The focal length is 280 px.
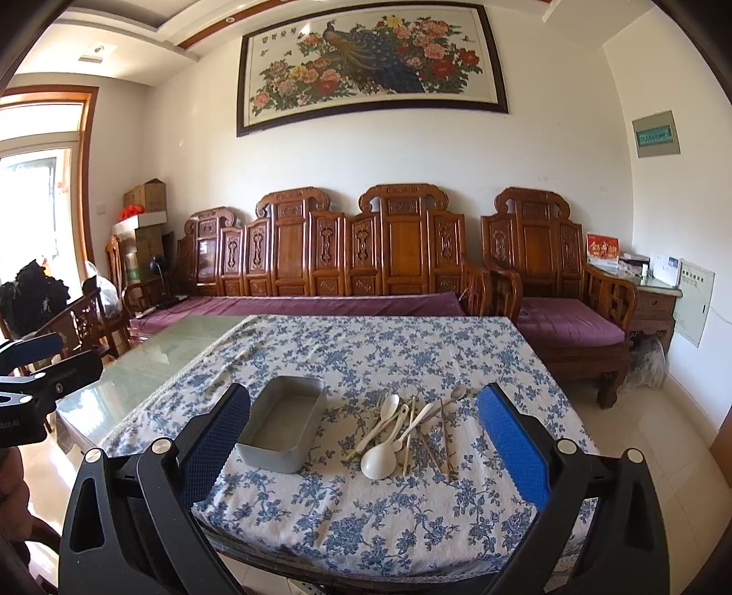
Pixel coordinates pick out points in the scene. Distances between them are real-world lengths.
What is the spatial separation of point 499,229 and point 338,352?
4.095 ft

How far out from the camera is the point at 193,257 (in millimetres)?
1869

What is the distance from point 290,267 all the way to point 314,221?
0.32 meters

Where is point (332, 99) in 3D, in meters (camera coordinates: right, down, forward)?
(-0.204, -1.332, 1.421)

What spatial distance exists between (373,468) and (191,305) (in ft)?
5.82

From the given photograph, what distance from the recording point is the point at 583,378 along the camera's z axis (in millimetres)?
954

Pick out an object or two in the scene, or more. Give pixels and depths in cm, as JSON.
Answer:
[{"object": "large white ladle spoon", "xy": [379, 461], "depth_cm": 38.3}, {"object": "metal spoon", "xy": [455, 395], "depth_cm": 54.7}, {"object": "grey rectangular metal tin", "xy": [284, 422], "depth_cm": 50.1}]

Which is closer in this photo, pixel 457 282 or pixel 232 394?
pixel 232 394

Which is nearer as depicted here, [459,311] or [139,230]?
[459,311]

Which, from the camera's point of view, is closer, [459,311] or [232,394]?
[232,394]

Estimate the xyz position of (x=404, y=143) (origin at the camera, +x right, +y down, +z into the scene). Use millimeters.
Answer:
(240, -990, 1471)

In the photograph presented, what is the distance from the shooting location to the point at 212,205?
5.912 feet

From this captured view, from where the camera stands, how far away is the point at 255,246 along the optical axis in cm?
175.9

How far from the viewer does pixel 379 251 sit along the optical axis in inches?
63.34

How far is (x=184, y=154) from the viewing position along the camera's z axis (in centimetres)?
169.6

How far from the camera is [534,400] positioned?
1.638 ft

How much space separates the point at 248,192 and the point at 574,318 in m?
2.11

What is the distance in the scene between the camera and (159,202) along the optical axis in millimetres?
1778
